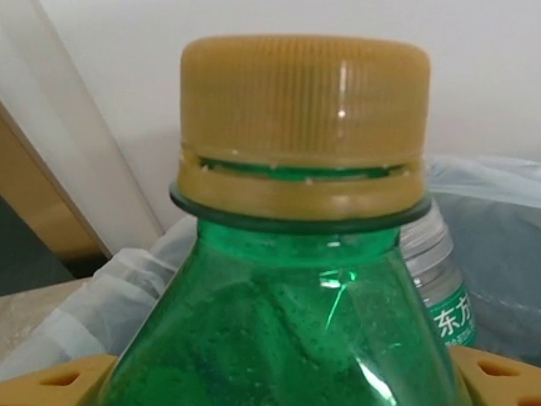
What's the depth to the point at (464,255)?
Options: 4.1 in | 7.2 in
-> 7.2 in
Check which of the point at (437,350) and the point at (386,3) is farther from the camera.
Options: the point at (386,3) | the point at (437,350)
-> the point at (386,3)
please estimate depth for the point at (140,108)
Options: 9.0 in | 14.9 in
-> 14.9 in
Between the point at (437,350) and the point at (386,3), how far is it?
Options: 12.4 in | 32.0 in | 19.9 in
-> 12.4 in
